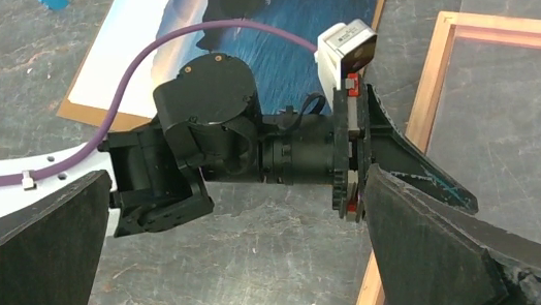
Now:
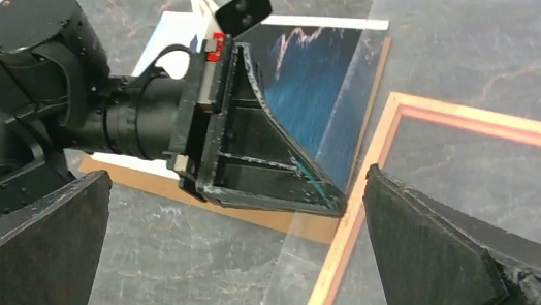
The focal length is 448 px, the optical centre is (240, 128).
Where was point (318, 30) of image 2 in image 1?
out of view
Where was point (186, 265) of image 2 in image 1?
hidden
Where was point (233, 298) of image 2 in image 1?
[224, 245]
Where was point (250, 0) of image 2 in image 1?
moved
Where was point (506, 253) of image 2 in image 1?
on the gripper
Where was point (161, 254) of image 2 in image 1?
hidden
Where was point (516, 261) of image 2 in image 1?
on the gripper
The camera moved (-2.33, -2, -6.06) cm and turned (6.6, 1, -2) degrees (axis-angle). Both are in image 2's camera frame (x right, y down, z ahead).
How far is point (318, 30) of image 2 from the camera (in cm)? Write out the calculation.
Same point in image 1: out of view, so can't triangulate
Depth by eye ≈ 67.1 cm
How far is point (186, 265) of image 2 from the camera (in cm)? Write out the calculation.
Same point in image 1: hidden, so can't triangulate
Depth by eye ≈ 55.9 cm
